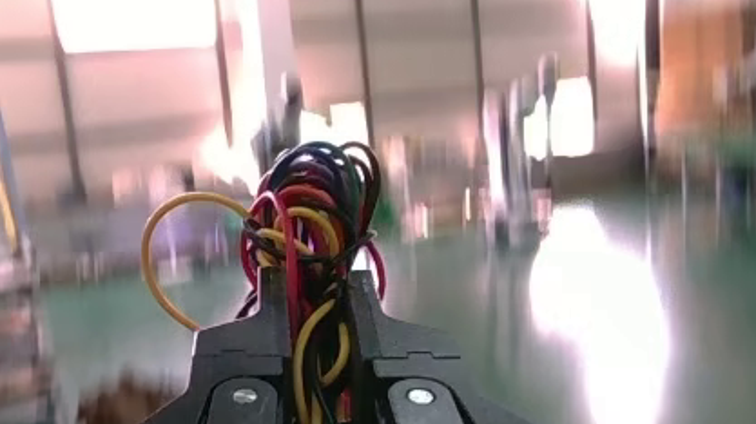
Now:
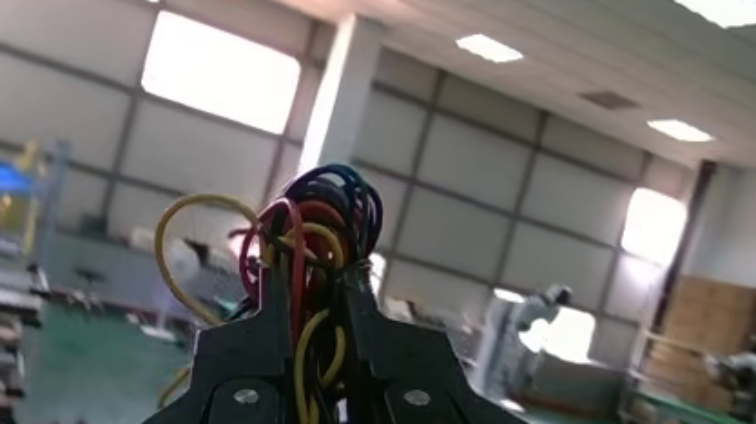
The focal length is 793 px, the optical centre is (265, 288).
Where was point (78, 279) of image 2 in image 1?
[78, 244]
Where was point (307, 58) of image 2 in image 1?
out of view
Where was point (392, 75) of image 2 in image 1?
out of view
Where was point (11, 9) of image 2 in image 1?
out of view
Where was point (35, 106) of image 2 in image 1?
out of view
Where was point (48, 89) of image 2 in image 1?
out of view
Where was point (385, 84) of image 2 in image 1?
out of view
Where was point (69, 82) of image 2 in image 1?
out of view
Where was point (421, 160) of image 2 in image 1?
out of view
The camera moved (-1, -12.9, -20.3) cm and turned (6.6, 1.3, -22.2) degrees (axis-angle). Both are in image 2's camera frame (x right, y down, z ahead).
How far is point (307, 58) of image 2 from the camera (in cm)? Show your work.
Match in image 1: out of view, so can't triangulate
Depth ≈ 890.5 cm
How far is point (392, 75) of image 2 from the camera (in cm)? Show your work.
Match in image 1: out of view, so can't triangulate
Depth ≈ 874.2 cm
